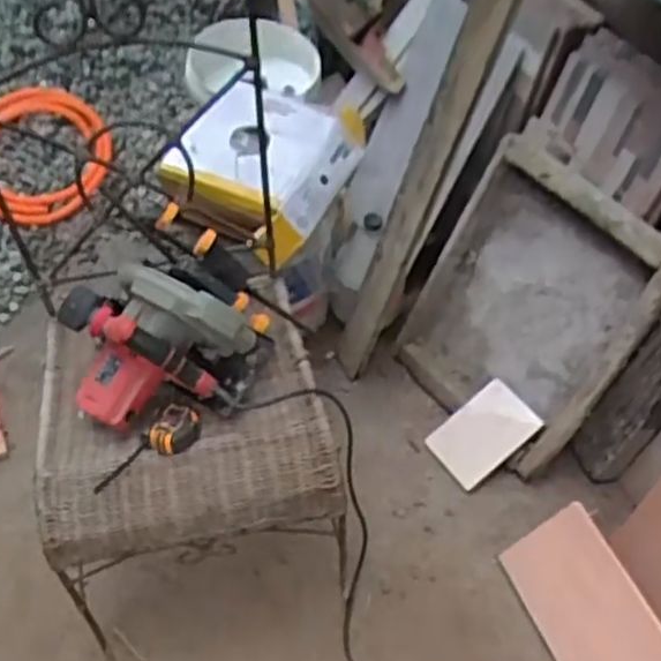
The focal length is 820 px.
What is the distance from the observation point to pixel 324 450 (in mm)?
1178

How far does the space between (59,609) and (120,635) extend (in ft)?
0.463

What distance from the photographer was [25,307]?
2.040 metres

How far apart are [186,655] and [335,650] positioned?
0.285m

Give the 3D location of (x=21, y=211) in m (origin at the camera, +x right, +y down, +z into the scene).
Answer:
(-0.838, -0.322, 2.196)

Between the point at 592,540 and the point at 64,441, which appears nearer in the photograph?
the point at 64,441

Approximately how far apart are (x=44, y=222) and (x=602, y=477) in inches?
61.43

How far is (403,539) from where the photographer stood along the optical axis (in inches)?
60.51

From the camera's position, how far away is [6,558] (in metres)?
1.500

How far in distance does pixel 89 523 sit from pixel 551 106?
116.4 centimetres

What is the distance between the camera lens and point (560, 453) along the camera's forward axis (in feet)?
5.288

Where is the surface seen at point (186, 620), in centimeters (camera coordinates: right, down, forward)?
(-26.3, 52.8, 146.1)

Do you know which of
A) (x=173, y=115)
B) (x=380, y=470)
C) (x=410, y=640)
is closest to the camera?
(x=410, y=640)

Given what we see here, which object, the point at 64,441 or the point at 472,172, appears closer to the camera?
the point at 64,441

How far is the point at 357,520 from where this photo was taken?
1.524 metres

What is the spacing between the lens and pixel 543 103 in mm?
1628

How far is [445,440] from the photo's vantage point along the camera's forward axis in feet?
5.565

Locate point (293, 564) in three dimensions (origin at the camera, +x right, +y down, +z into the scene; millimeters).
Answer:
(-70, 447, 1540)

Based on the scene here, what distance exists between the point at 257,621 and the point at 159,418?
542 millimetres

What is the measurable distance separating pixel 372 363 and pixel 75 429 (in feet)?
2.835

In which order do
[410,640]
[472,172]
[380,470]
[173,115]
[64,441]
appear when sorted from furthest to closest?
[173,115] → [472,172] → [380,470] → [410,640] → [64,441]

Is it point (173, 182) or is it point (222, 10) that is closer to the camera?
point (173, 182)

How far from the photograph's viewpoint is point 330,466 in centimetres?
117.6
